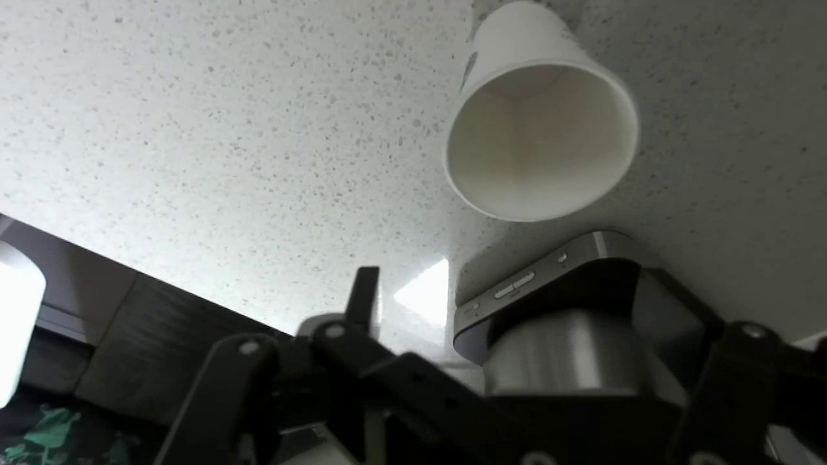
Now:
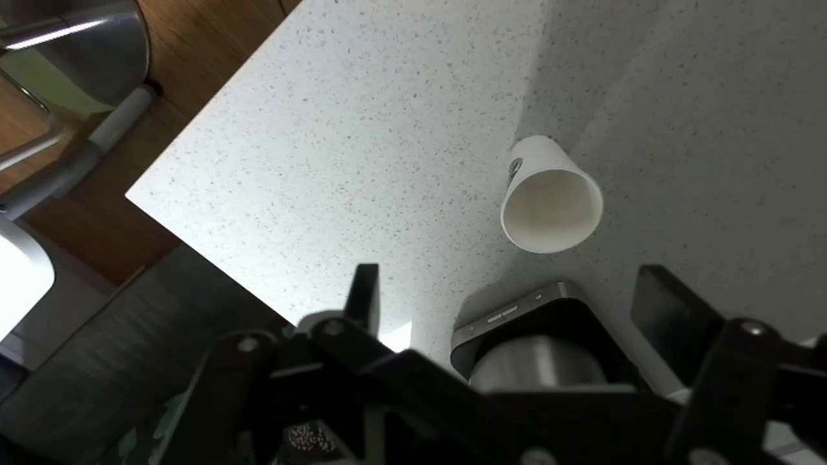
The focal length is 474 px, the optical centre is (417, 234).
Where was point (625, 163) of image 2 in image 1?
[686, 21]
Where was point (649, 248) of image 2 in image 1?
[738, 162]
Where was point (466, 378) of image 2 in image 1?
[477, 368]
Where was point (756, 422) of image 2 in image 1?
on the gripper
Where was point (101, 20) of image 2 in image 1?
out of view
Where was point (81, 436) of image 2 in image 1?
[158, 398]
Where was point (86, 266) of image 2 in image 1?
hidden
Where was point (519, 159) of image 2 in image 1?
[474, 55]
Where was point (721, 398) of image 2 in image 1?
on the gripper
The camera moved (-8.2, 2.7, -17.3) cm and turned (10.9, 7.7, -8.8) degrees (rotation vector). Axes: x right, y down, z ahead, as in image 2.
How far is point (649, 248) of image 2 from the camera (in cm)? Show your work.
In image 1: (738, 162)
Lens distortion: small
Corrected for the turn = (738, 162) rotated by (-10.9, -7.7, 8.8) degrees = (652, 296)
Parallax in y = 296 - 248 = 48 px
Pixels from centre = 296 - 234 = 62 px
Depth = (focal length * move down - pixels from centre * move ahead) / parallax = (474 * 2.7 - 62 * (-17.3)) / 48 = (1279.8 - (-1072.6)) / 48 = 2352.4 / 48 = 49.0 cm
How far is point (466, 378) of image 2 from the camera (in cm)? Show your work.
In image 1: (477, 368)
Lens distortion: small
Corrected for the turn = (477, 368) rotated by (-10.9, -7.7, 8.8) degrees = (385, 474)
Parallax in y = 474 - 378 = 96 px
Pixels from centre = 474 - 234 = 240 px
Depth = (focal length * move down - pixels from centre * move ahead) / parallax = (474 * 2.7 - 240 * (-17.3)) / 96 = (1279.8 - (-4152)) / 96 = 5431.8 / 96 = 56.6 cm
